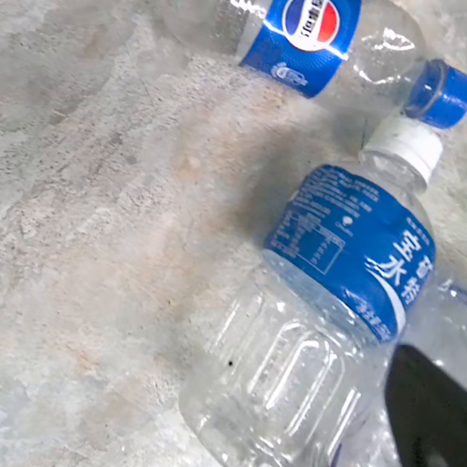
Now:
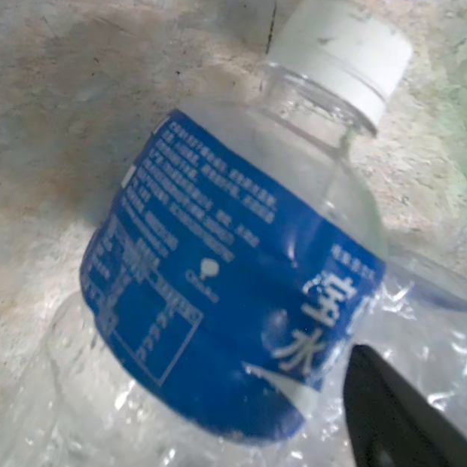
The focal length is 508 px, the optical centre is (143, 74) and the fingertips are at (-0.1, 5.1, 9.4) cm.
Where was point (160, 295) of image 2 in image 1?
[321, 234]
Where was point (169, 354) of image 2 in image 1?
[328, 260]
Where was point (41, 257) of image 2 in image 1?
[226, 259]
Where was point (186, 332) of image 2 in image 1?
[337, 250]
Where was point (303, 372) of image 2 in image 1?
[395, 281]
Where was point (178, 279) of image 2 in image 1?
[331, 226]
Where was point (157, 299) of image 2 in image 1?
[320, 236]
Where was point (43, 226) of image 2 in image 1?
[228, 240]
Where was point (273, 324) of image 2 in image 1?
[381, 249]
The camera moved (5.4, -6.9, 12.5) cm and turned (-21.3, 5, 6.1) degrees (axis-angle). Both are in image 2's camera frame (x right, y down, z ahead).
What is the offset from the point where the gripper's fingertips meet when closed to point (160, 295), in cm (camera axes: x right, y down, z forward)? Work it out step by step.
Same point in image 1: (321, 234)
Lens distortion: small
Without the rotation = (321, 234) rotated by (21.3, -5, -6.1) degrees = (272, 23)
Disparity in y = 23 - 295 = -272 px
Pixels from centre = 23 - 74 = -51 px
Depth = (focal length * move down - pixels from centre * move ahead) / disparity = (508 * (-6.9) - (-51) * 12.5) / (-272) = (-3505.2 - (-637.5)) / (-272) = -2867.7 / (-272) = 10.5 cm
Right of the camera ≈ 0.3 cm
Down from the camera ≈ 4.3 cm
Offset = (right, down, depth) - fingertips = (0.3, 4.3, 10.5) - (-0.1, 5.1, 9.4) = (0.4, -0.8, 1.1) cm
Between the fingers? maybe
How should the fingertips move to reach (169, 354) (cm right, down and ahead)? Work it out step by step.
Same point in image 1: (328, 260)
Lens distortion: small
Without the rotation = (328, 260) rotated by (21.3, -5, -6.1) degrees = (278, 45)
Disparity in y = 45 - 354 = -309 px
Pixels from centre = 45 - 74 = -29 px
Depth = (focal length * move down - pixels from centre * move ahead) / disparity = (508 * (-6.9) - (-29) * 12.5) / (-309) = (-3505.2 - (-362.5)) / (-309) = -3142.7 / (-309) = 10.2 cm
Right of the camera ≈ 0.5 cm
Down from the camera ≈ 5.2 cm
Offset = (right, down, depth) - fingertips = (0.5, 5.2, 10.2) - (-0.1, 5.1, 9.4) = (0.6, 0.1, 0.8) cm
Between the fingers? maybe
